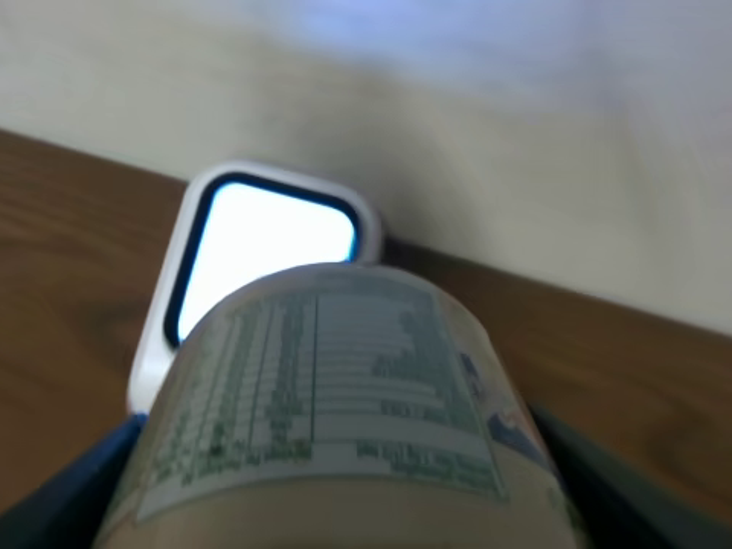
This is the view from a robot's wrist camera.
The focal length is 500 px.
> I'd like the distance from the camera to the round can at (348, 412). I need it in inches. Use a full sentence.
The distance from the camera to the round can at (348, 412) is 2.4 inches.
> Please tell me whether the scanner at (264, 229) or the spot at (699, 349) is farther from the camera. Use a full sentence.
Between the scanner at (264, 229) and the spot at (699, 349), the greater distance from the camera belongs to the spot at (699, 349).
> How much distance lies between the scanner at (264, 229) and the round can at (348, 412), point to point? I need it in inches. Use a full sentence.
From the scanner at (264, 229) to the round can at (348, 412) it is 6.4 inches.
> the depth at the spot at (386, 333)? I need it in inches. Use a full sentence.
The z-distance from the camera to the spot at (386, 333) is 3.0 inches.
> What is the depth value of the spot at (510, 176)? I need it in inches. Use a full sentence.
The spot at (510, 176) appears at a camera distance of 10.4 inches.
> How much distance lies between the spot at (32, 281) and the spot at (699, 349), point to point? I need it in inches. Use a full sentence.
As the crow flies, the spot at (32, 281) to the spot at (699, 349) is 16.6 inches.
> Of the two, the spot at (471, 273) and the spot at (32, 281), which is closest to the camera? Use a full sentence.
Of the spot at (471, 273) and the spot at (32, 281), the lower depth value goes to the spot at (32, 281).
> Less than 20 inches between the lens and the spot at (227, 153)? Yes or no?
yes
